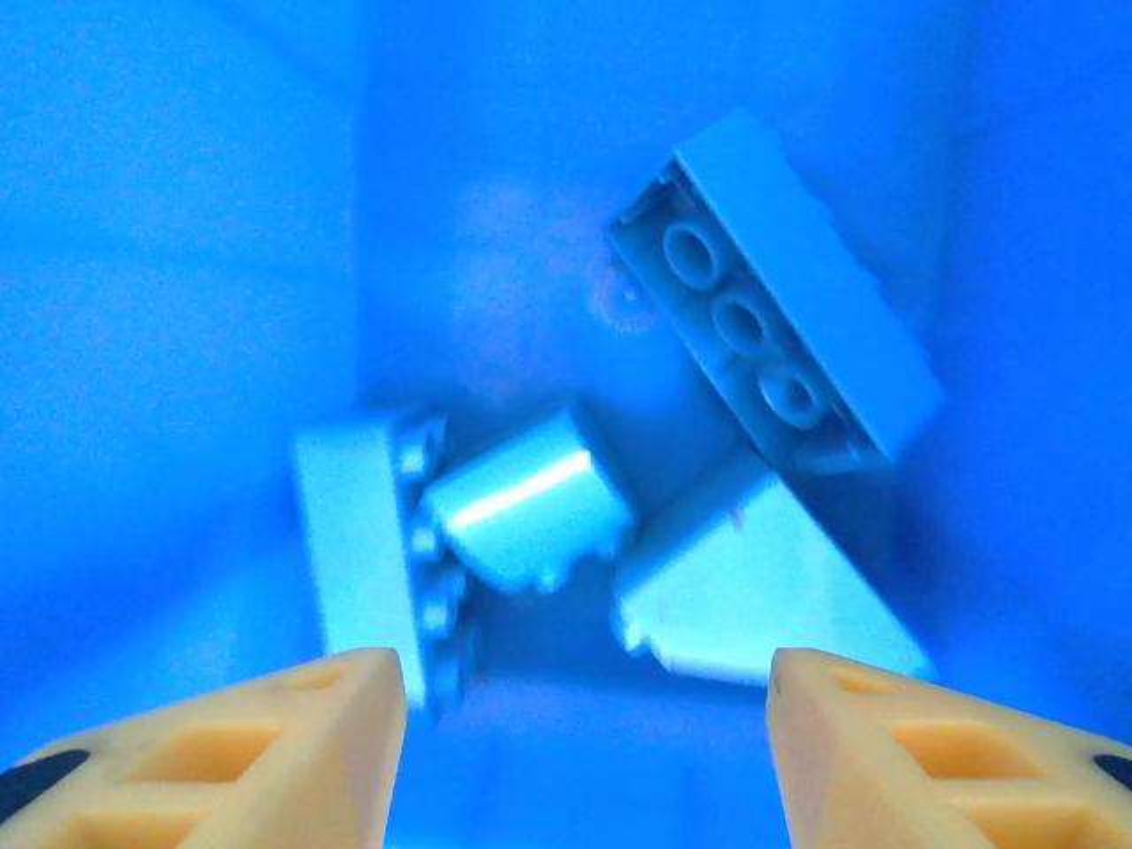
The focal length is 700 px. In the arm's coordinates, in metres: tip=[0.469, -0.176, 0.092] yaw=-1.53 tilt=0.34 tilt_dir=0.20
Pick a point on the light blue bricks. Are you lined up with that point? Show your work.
Light blue bricks: at (531, 504)
Where the gripper would land: (598, 570)
Offset right in the image ≈ -0.012 m
Offset up in the image ≈ 0.017 m
Image right, in the arm's axes = (cos(yaw), sin(yaw)) = (cos(-1.53), sin(-1.53)) = (0.041, -0.999)
Image up, in the arm's axes = (-sin(yaw), cos(yaw)) = (0.999, 0.041)
Move = offset right × image right + offset up × image up = -0.012 × (0.041, -0.999) + 0.017 × (0.999, 0.041) = (0.016, 0.013) m
New position = tip + move = (0.469, -0.176) + (0.016, 0.013) = (0.485, -0.163) m
Length of the move = √(0.016² + 0.013²) = 0.021 m
Lined up (within 0.02 m)? 0.021 ≥ 0.02, so no
